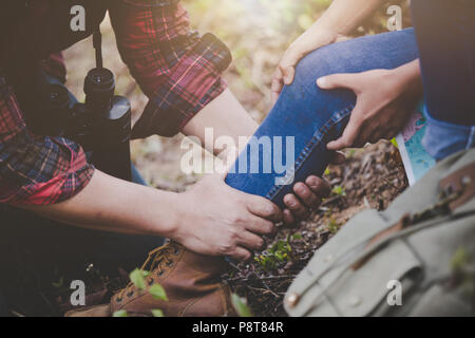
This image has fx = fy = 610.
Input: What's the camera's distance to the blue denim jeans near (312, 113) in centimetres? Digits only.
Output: 88
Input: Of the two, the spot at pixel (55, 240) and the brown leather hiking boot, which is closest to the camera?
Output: brown leather hiking boot
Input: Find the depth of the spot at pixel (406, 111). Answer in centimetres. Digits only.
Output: 87
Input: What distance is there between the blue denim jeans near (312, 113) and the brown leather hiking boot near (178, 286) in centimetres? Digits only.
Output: 33
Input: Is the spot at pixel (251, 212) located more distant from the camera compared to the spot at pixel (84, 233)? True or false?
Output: False.
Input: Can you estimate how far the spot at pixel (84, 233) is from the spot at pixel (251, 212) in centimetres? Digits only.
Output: 35
